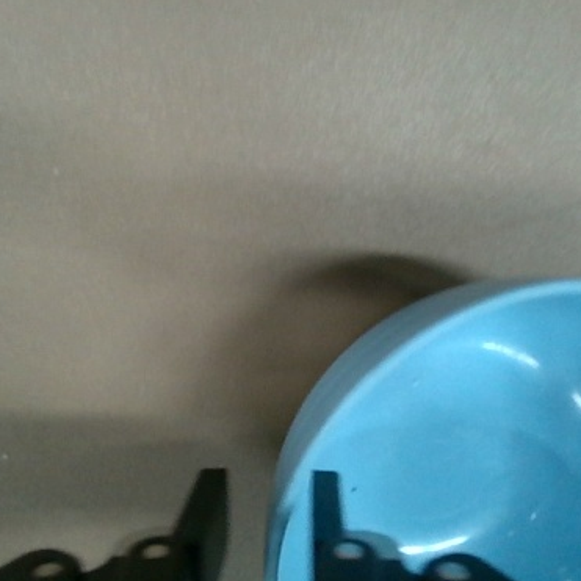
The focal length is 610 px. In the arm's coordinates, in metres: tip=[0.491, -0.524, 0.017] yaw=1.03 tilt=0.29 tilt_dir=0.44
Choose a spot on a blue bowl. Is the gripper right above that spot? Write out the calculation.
Blue bowl: at (559, 431)
Spot straight below the gripper: (267, 530)
Offset right in the picture ~ 0.093 m
Offset up in the picture ~ 0.014 m
Picture right, in the arm's axes = (cos(yaw), sin(yaw)) = (cos(1.03), sin(1.03)) = (0.515, 0.857)
Picture up, in the arm's axes = (-sin(yaw), cos(yaw)) = (-0.857, 0.515)
Move = offset right * picture right + offset up * picture up = 0.093 * (0.515, 0.857) + 0.014 * (-0.857, 0.515) = (0.036, 0.087) m
Goal = tip + move = (0.491, -0.524) + (0.036, 0.087) = (0.527, -0.437) m
Distance to move = sqrt(0.036**2 + 0.087**2) = 0.094 m
Lined up (within 0.02 m)? 0.094 >= 0.02, so no
